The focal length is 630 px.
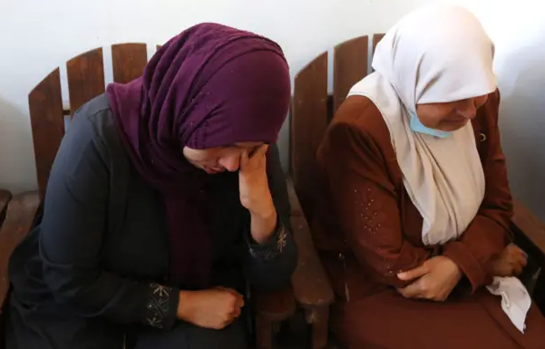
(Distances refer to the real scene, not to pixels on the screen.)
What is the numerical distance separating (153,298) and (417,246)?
61cm

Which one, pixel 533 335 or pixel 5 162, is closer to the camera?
pixel 533 335

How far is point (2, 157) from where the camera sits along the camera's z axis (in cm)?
165

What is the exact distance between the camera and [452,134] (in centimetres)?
141

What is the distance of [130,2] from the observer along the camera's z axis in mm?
1522

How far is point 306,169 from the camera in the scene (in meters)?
1.66

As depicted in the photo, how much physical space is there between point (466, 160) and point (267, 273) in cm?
54

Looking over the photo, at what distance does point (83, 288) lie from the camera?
1.18 metres

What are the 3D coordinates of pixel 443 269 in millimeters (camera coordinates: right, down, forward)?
(379, 211, 1383)

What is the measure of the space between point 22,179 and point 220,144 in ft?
2.98

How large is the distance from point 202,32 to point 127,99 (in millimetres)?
204

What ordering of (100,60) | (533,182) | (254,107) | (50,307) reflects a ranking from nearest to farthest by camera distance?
(254,107) < (50,307) < (100,60) < (533,182)

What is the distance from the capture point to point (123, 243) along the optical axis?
4.01 feet

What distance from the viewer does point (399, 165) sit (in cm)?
136

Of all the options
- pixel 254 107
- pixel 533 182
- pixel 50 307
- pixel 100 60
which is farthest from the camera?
pixel 533 182

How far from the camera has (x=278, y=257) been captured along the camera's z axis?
49.0 inches

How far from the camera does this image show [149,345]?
1.24 metres

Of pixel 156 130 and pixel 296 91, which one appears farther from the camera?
pixel 296 91

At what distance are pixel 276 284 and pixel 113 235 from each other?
1.10 feet

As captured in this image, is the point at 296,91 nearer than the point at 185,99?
No

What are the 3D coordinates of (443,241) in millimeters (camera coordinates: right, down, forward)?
(397, 155, 1448)

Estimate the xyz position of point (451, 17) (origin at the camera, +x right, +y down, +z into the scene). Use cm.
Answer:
(35, -31, 124)

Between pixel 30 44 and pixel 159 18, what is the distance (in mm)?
318
